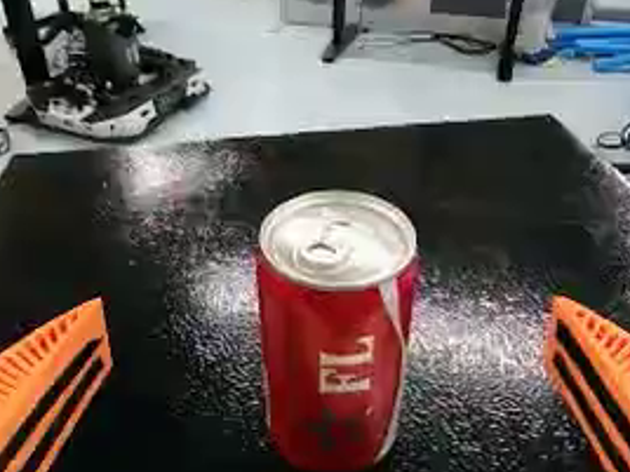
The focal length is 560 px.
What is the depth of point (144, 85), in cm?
223.9
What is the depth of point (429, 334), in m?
0.293
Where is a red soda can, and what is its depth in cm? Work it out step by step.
Pixel: (342, 369)
Endpoints: (259, 332), (410, 332)
Span in pixels = 410 - 259 = 151 px
Real span ~ 5.4 cm
Depth = focal length * real span / span in pixels = 560 * 5.4 / 151 = 20.0 cm
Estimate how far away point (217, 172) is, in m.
0.419
